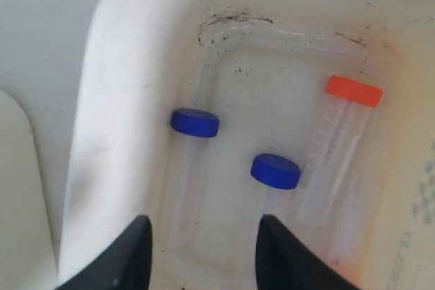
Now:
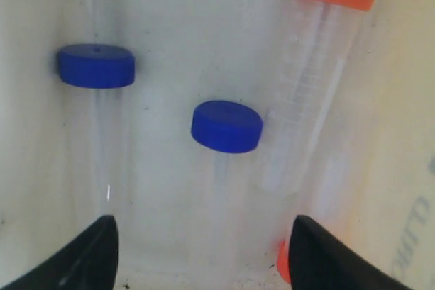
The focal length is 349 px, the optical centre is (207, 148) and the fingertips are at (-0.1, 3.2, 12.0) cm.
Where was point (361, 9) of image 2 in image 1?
[370, 106]
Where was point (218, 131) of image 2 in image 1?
[270, 171]
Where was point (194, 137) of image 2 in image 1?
[252, 175]
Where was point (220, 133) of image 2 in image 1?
[272, 172]
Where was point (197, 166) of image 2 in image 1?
[250, 198]
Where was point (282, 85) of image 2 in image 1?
[315, 147]
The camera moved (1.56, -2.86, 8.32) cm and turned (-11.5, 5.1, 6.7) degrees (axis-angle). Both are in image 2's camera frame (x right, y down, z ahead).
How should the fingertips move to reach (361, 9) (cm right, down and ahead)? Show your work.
In image 1: (370, 106)
Lens distortion: small
Corrected for the turn = (370, 106) rotated by (11.5, -5.1, -6.7) degrees = (331, 18)
Disparity in x = 331 - 361 = -30 px
Pixels from centre = 331 - 207 = 124 px
Depth = (focal length * move right - pixels from centre * move ahead) / disparity = (349 * 1.56 - 124 * 8.32) / (-30) = (544.44 - 1031.68) / (-30) = -487.24 / (-30) = 16.2 cm
Right of the camera = (x - centre x) * depth / focal length = (361 - 207) * 16.2 / 349 = 7.1 cm
Down from the camera = (y - centre y) * depth / focal length = (9 - 148) * 16.2 / 349 = -6.5 cm
From the fingertips = (right, down, depth) - fingertips = (7.1, -6.5, 16.2) - (-0.1, 3.2, 12.0) = (7.2, -9.7, 4.2) cm
Between the fingers? no
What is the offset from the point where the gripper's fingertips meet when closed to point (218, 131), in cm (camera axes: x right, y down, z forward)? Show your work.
In image 1: (270, 171)
Lens distortion: small
Corrected for the turn = (270, 171) rotated by (11.5, -5.1, -6.7) degrees = (237, 95)
Disparity in y = 95 - 131 = -36 px
Pixels from centre = 95 - 148 = -53 px
Depth = (focal length * move down - pixels from centre * move ahead) / disparity = (349 * (-2.86) - (-53) * 8.32) / (-36) = (-998.14 - (-440.96)) / (-36) = -557.18 / (-36) = 15.5 cm
Right of the camera = (x - centre x) * depth / focal length = (218 - 207) * 15.5 / 349 = 0.5 cm
Down from the camera = (y - centre y) * depth / focal length = (131 - 148) * 15.5 / 349 = -0.8 cm
From the fingertips = (right, down, depth) - fingertips = (0.5, -0.8, 15.5) - (-0.1, 3.2, 12.0) = (0.6, -4.0, 3.5) cm
Between the fingers? no
